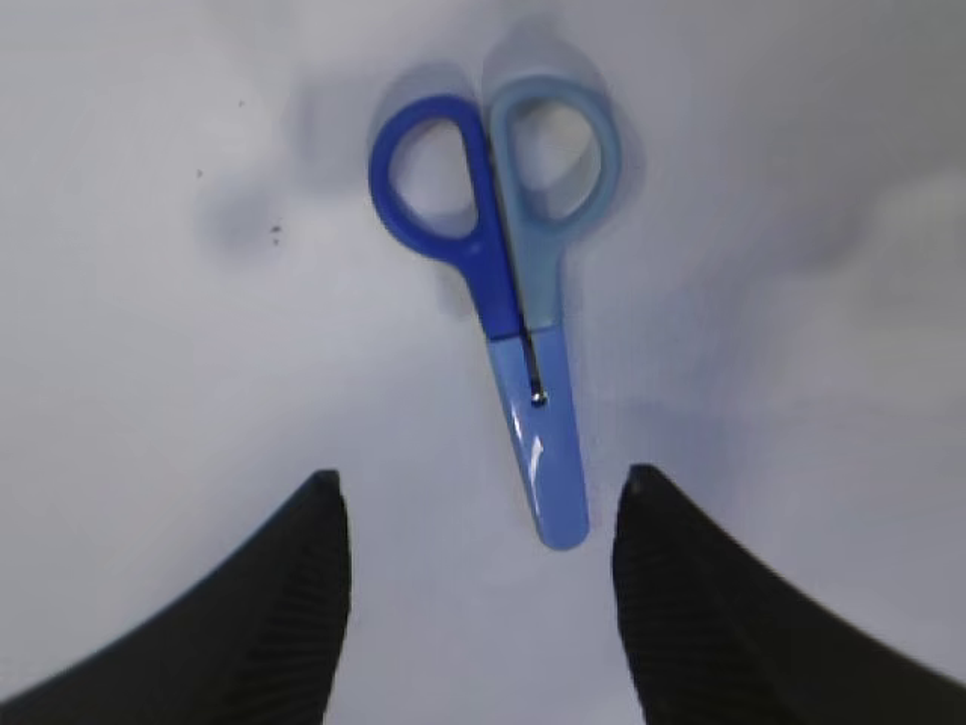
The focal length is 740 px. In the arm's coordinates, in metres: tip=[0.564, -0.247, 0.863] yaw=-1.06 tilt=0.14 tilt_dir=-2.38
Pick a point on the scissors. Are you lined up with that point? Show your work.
Scissors: at (506, 289)
Spot straight below the gripper: (464, 302)
Gap right in the image ≈ 0.009 m
Gap up in the image ≈ 0.006 m
Image right, in the arm's axes = (cos(yaw), sin(yaw)) = (cos(-1.06), sin(-1.06)) = (0.489, -0.872)
Image up, in the arm's axes = (-sin(yaw), cos(yaw)) = (0.872, 0.489)
Move = gap right * image right + gap up * image up = 0.009 * (0.489, -0.872) + 0.006 * (0.872, 0.489) = (0.010, -0.005) m
Goal = tip + move = (0.564, -0.247) + (0.010, -0.005) = (0.574, -0.252) m
Distance to move = sqrt(0.010^2 + (-0.005)^2) = 0.011 m
Lined up (within 0.02 m)? 0.011 < 0.02, so yes
